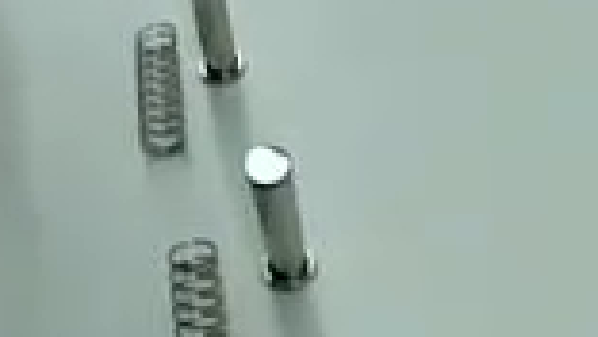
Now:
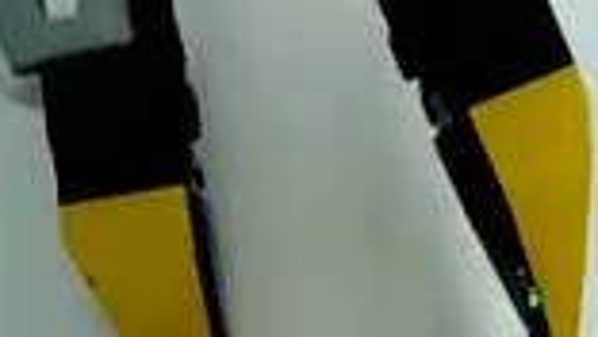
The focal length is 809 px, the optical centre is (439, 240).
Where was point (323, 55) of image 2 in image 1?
out of view
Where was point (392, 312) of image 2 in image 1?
out of view
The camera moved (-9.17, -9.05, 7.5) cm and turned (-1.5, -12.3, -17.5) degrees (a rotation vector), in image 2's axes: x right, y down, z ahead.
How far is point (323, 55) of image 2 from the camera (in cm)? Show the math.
Same point in image 1: out of view, so can't triangulate
Estimated depth ≈ 24.5 cm
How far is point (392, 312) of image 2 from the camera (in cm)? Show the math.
Same point in image 1: out of view, so can't triangulate
Estimated depth ≈ 20.8 cm
